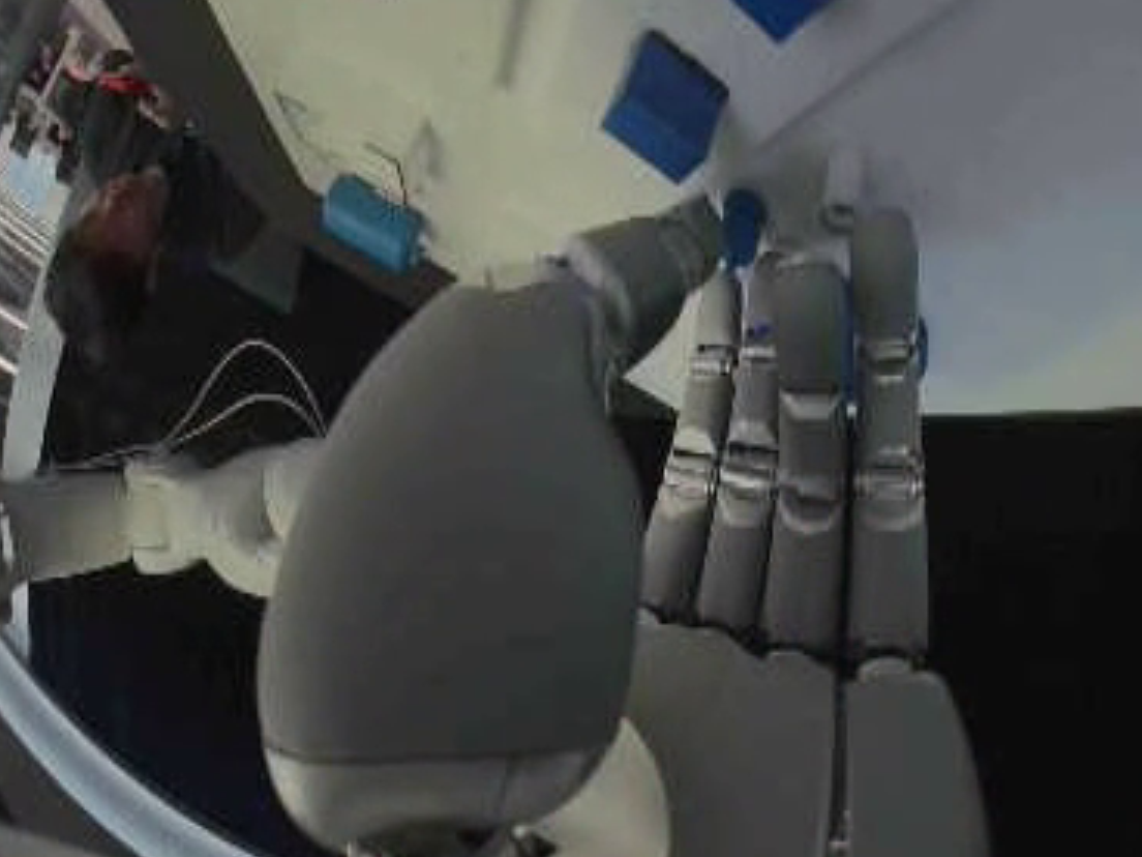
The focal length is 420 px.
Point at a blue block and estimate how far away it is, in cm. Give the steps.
Position in the image: (665, 110)
Edge pixels: (633, 151), (698, 64)
Size in pixels = √((698 − 633)² + (151 − 64)²) = 109 px
Real size ≈ 2.1 cm
Depth = focal length × real size ÷ size in pixels = 420 × 2.1 ÷ 109 = 8.1 cm
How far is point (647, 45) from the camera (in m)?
0.077
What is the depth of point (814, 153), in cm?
9.1
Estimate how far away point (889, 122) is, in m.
0.074
